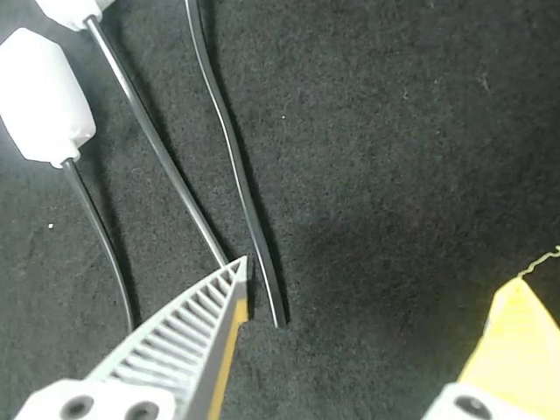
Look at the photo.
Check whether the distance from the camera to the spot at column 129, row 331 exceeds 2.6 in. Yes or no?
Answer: Yes.
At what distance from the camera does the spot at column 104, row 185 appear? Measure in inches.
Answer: About 6.5 in from the camera.
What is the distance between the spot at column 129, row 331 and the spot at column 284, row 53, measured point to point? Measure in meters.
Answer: It's about 0.123 m.
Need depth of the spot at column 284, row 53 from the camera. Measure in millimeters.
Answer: The camera is 147 mm from the spot at column 284, row 53.
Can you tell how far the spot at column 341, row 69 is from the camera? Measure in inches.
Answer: Maybe 5.5 in.
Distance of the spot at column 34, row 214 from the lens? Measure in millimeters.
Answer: About 176 mm from the camera.
